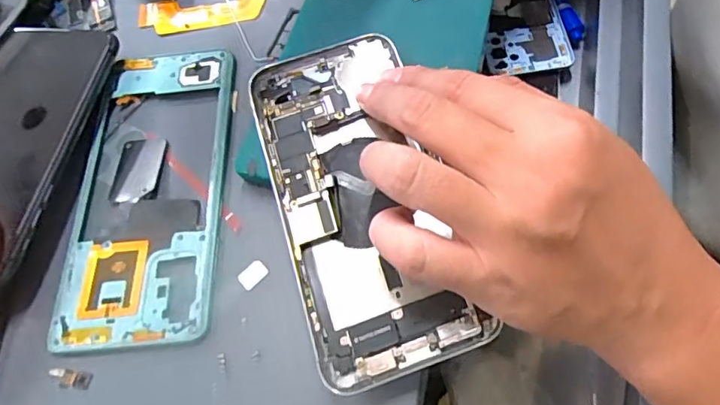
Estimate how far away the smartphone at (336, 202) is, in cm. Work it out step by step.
Edge pixels: (300, 56), (418, 371)
Physical size across the line of sight ≈ 15.7 cm
Size in pixels = √((418 − 300)² + (371 − 56)²) = 336 px
Focal length ≈ 530 px
Depth = focal length × physical size / size in pixels = 530 × 15.7 / 336 = 24.8 cm
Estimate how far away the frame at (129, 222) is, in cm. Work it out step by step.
Edge pixels: (158, 56), (125, 349)
Physical size across the line of sight ≈ 15.4 cm
Size in pixels = √((158 − 125)² + (349 − 56)²) = 295 px
Depth = focal length × physical size / size in pixels = 530 × 15.4 / 295 = 27.7 cm
